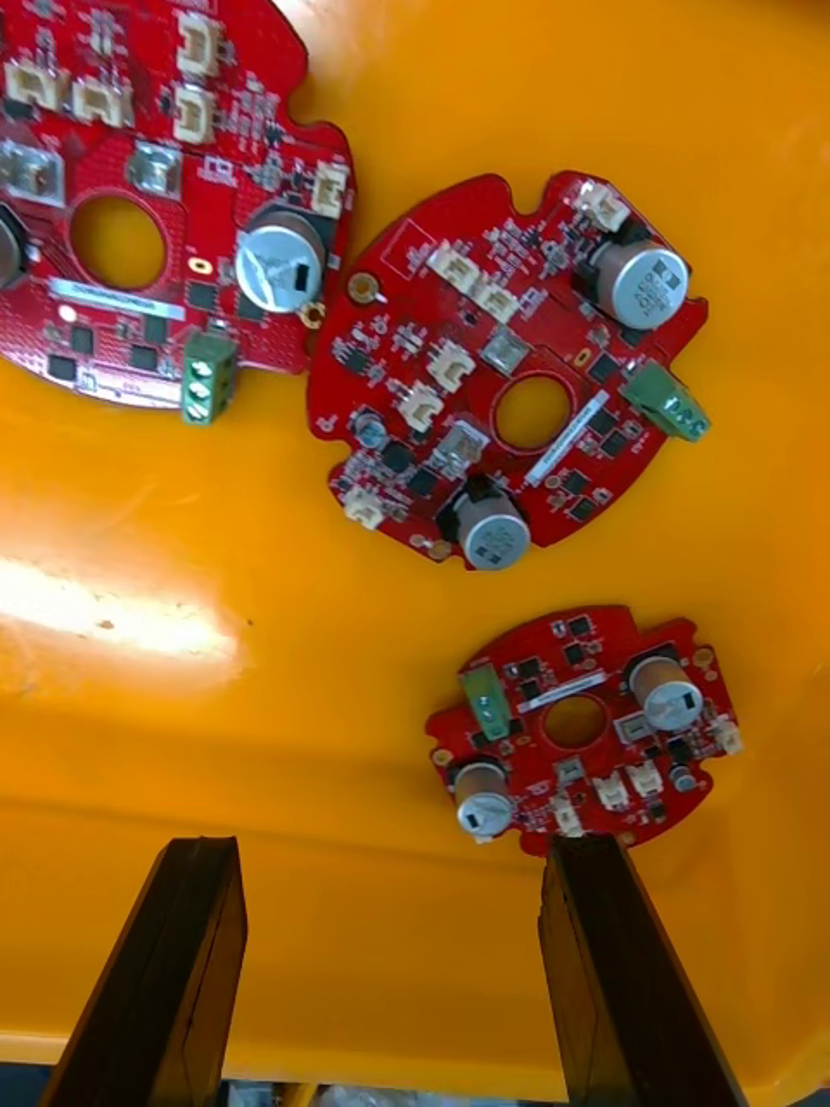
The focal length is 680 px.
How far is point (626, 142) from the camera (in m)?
0.141
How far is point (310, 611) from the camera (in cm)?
19.1
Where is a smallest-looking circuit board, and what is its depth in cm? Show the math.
Location: (578, 744)
Endpoints: (433, 761), (729, 702)
Apparent span = √((729 − 433)² + (761 − 702)²) = 302 px
Real span ≈ 9.2 cm
Depth = focal length × real span / apparent span = 680 × 9.2 / 302 = 20.7 cm
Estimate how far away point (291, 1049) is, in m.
0.196
